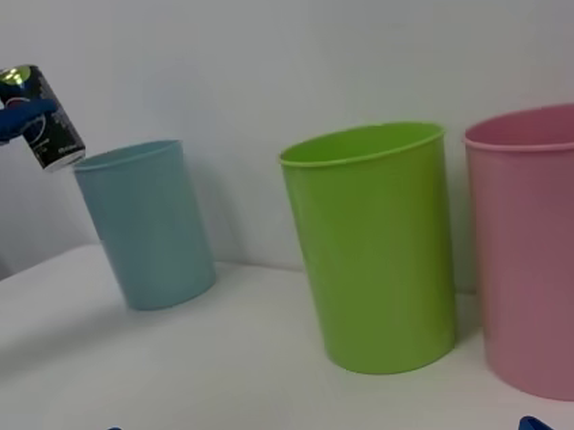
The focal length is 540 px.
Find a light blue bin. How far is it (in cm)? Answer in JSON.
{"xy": [148, 221], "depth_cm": 70.5}
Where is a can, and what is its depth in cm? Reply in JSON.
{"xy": [54, 137], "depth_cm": 52.5}
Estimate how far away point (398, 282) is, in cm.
47.5
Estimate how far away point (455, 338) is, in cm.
55.3
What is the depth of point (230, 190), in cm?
79.9
